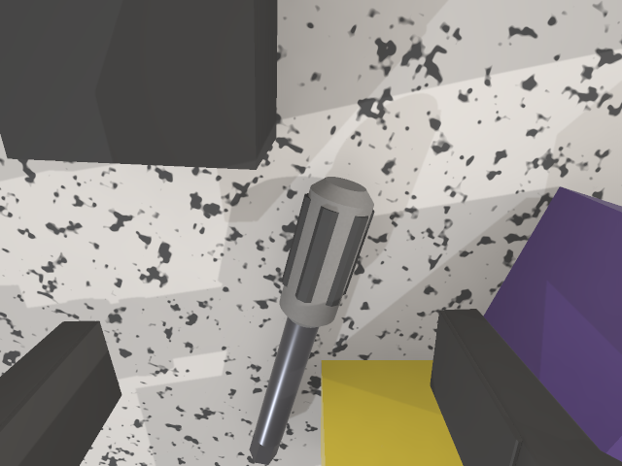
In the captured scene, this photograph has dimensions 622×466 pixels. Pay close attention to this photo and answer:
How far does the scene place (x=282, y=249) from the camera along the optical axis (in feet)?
0.342

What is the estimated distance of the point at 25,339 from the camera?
0.383 feet

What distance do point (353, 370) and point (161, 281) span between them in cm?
6.7

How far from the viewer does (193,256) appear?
0.105 m

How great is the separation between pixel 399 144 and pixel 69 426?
0.096 m

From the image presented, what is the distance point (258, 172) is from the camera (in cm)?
9.5

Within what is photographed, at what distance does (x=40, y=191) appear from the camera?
9.7 cm

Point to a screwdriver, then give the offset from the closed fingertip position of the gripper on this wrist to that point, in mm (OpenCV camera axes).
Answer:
(311,293), offset (9, -14, 5)

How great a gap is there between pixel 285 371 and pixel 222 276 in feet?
0.111

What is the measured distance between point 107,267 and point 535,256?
123mm

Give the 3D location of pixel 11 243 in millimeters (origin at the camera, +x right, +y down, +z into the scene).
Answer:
(-87, 3, 103)

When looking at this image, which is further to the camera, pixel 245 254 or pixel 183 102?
pixel 245 254

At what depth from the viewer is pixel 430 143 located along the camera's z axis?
0.303 ft

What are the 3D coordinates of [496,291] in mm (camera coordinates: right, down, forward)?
(57, 18, 110)

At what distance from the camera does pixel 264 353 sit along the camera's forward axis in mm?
119

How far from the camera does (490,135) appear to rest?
0.092m

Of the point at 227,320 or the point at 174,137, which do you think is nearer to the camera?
the point at 174,137

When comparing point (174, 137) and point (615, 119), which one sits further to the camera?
point (615, 119)
